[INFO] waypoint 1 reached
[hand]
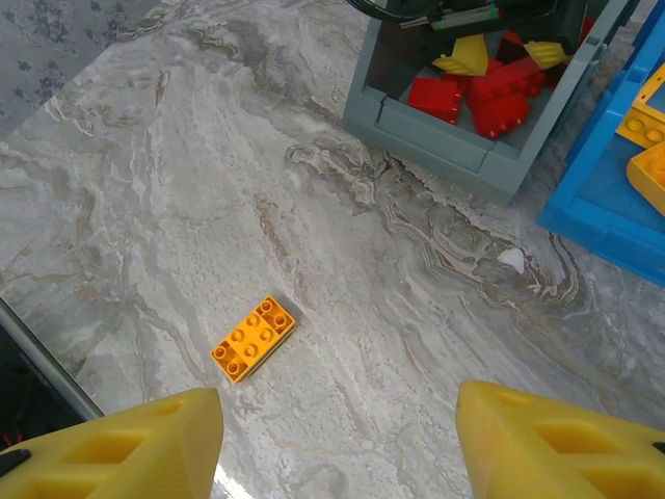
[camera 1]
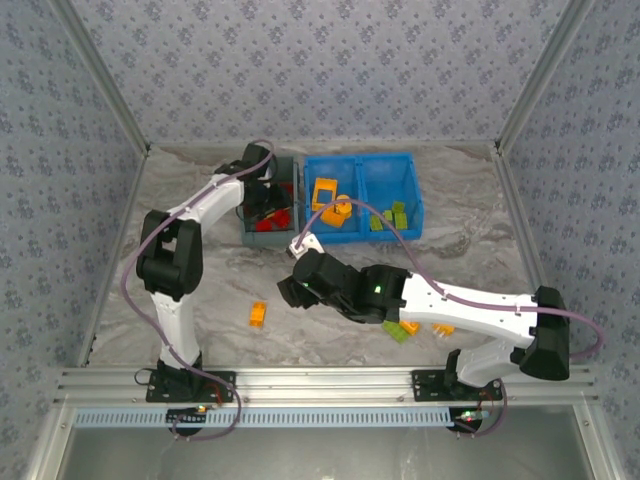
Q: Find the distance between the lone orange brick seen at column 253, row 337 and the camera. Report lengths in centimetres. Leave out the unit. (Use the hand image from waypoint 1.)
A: 30.5
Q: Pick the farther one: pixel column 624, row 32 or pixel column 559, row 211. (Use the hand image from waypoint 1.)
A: pixel column 624, row 32
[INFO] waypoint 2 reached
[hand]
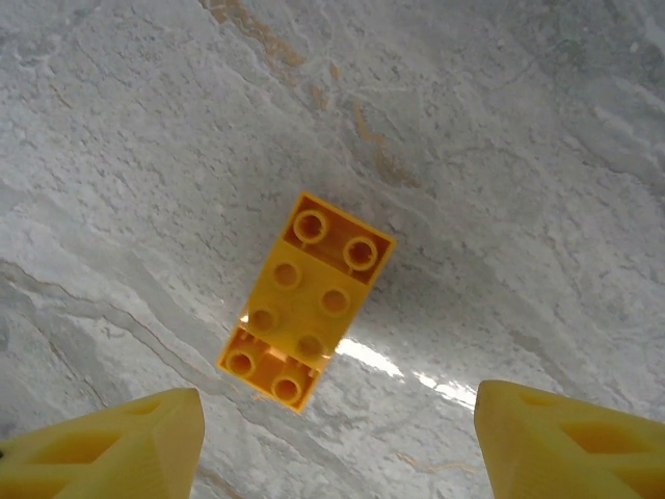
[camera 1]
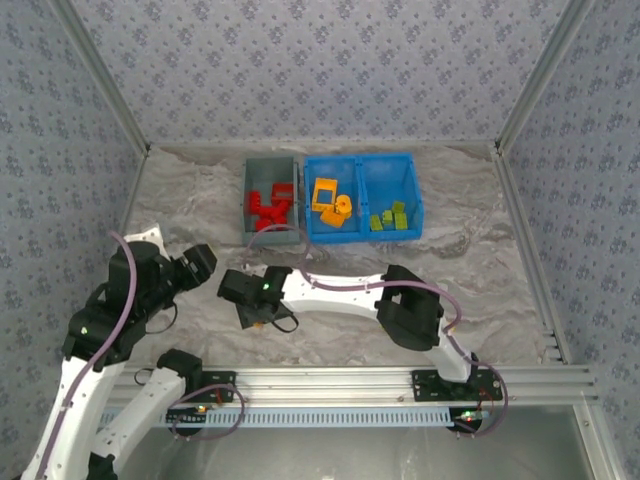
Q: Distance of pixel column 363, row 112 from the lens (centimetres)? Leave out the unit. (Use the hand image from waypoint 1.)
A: 32.9
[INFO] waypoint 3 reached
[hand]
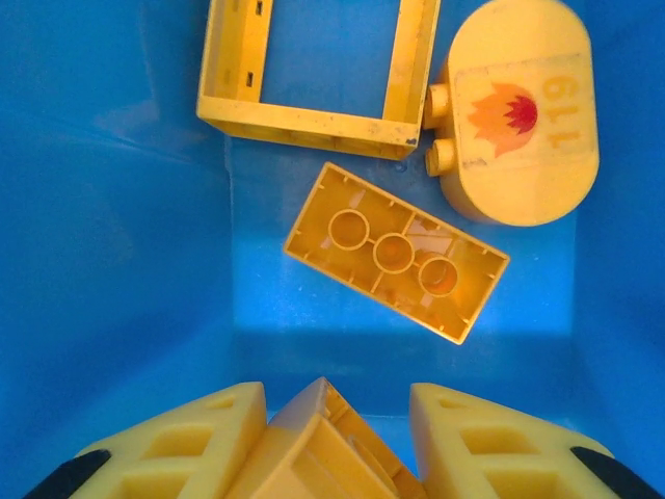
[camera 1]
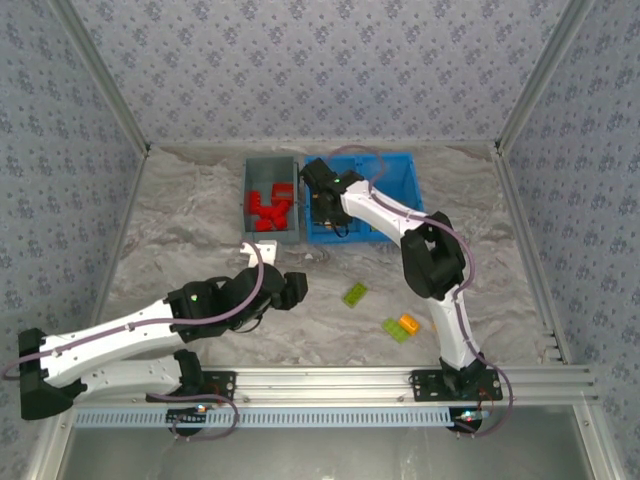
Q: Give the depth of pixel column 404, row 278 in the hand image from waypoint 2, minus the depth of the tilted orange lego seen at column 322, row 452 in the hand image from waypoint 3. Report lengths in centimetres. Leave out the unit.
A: 7.6
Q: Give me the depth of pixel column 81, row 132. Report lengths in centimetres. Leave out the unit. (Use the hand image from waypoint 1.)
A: 44.4
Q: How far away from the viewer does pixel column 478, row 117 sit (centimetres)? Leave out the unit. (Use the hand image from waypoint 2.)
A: 12.6
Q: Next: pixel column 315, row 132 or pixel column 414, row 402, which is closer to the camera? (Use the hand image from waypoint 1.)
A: pixel column 414, row 402
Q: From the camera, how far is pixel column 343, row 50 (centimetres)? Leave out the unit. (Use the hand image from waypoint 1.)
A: 43.3
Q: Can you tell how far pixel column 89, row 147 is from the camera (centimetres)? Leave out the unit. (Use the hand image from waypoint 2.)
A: 14.5
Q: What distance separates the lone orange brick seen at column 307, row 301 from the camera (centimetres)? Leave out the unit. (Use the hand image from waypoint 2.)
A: 12.1
